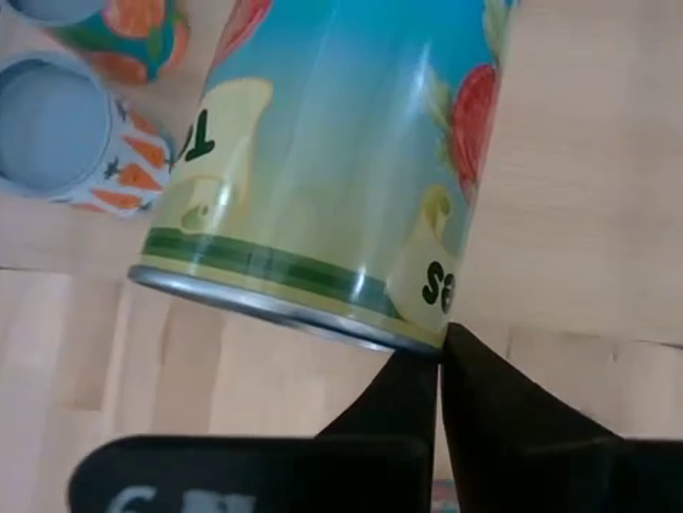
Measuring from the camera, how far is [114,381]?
41.5 centimetres

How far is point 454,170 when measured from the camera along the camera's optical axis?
0.304 feet

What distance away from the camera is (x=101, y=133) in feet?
0.710

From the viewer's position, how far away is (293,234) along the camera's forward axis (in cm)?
8.2

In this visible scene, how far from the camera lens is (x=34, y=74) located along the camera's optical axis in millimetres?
223

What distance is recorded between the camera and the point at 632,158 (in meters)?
0.245

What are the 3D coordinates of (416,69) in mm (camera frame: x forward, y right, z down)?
(88, 15, -36)

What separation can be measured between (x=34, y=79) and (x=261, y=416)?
28.5 centimetres

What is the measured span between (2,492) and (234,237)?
0.476 m

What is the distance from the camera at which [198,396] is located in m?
0.405

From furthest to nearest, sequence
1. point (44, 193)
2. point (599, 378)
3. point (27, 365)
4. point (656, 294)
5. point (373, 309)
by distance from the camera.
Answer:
1. point (27, 365)
2. point (599, 378)
3. point (656, 294)
4. point (44, 193)
5. point (373, 309)

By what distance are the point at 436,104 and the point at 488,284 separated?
177 millimetres

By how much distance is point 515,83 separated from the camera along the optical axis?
0.258 metres

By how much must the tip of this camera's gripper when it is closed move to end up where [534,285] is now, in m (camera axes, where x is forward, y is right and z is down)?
(0.138, 0.085, -0.004)

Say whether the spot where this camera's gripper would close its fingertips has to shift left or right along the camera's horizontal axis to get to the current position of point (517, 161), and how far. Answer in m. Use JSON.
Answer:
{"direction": "right", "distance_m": 0.078}

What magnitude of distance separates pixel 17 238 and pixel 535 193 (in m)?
0.292

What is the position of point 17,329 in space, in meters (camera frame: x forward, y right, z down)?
(0.429, -0.280, 0.064)

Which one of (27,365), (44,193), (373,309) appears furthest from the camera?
(27,365)

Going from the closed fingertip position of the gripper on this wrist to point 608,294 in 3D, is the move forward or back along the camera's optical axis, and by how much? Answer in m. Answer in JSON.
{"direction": "forward", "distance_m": 0.132}

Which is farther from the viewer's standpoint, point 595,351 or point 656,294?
point 595,351

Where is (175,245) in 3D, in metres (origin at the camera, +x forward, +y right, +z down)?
(0.087, -0.030, -0.002)

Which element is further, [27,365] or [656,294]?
[27,365]

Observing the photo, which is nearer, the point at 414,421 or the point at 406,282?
the point at 414,421

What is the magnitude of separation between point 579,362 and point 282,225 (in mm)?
366

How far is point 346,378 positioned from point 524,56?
27.6 centimetres

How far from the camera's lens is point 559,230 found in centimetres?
24.6

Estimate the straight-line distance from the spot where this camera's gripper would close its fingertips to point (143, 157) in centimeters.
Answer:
18.7
